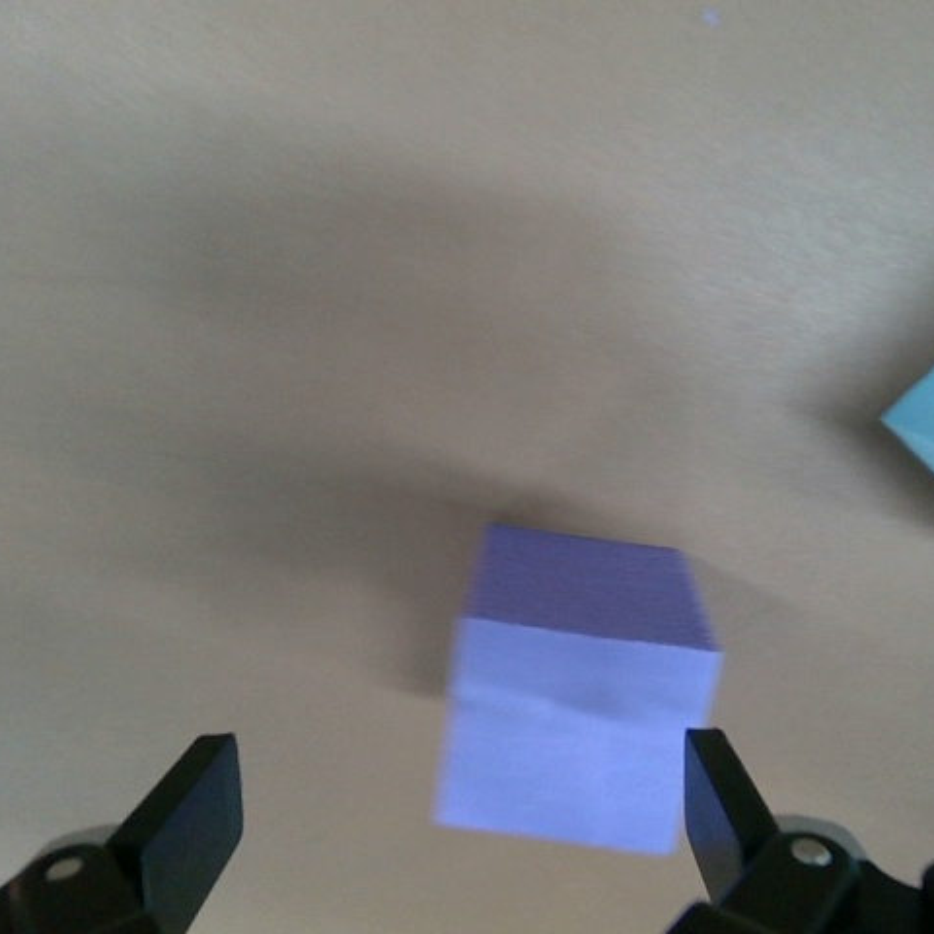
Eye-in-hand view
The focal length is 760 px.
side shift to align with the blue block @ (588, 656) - right: 1.1 inches
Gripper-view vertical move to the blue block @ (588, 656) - up
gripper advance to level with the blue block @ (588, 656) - 0.6 inches
